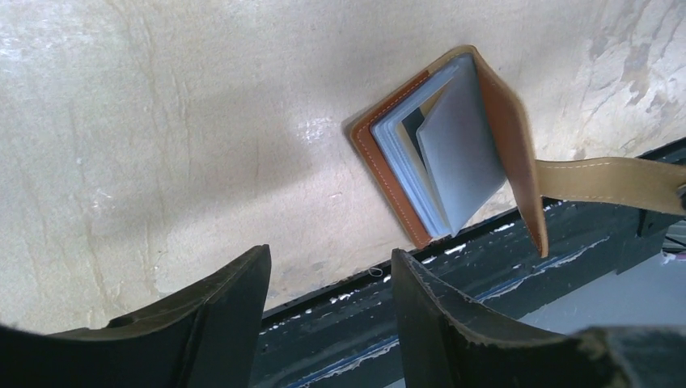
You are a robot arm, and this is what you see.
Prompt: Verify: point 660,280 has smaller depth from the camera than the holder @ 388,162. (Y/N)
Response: N

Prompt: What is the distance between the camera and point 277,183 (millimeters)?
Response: I'd say 188 millimeters.

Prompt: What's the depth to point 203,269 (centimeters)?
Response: Maybe 19.3 centimeters.

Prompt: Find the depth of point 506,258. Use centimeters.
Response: Around 28.4 centimeters.

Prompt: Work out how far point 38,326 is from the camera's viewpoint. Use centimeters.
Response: Roughly 17.2 centimeters.

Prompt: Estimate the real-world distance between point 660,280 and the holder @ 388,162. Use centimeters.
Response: Just about 41.9 centimeters.

